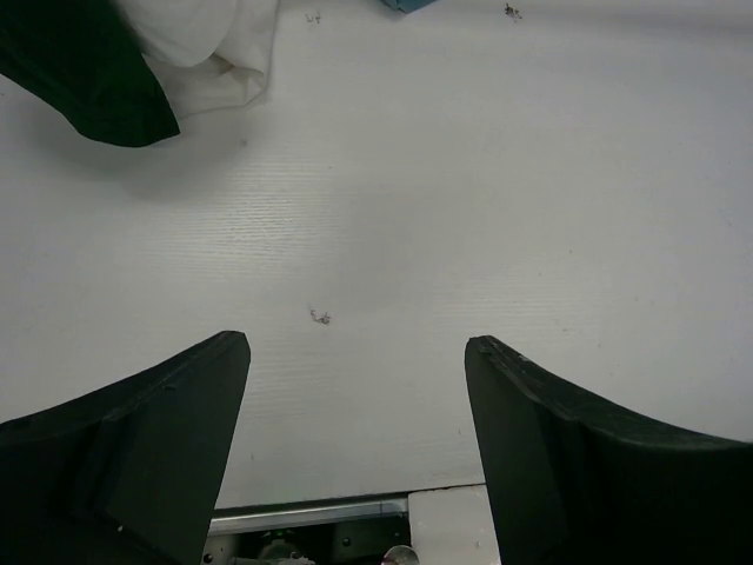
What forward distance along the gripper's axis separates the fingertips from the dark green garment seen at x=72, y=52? 17.1cm.
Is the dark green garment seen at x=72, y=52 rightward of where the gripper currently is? No.
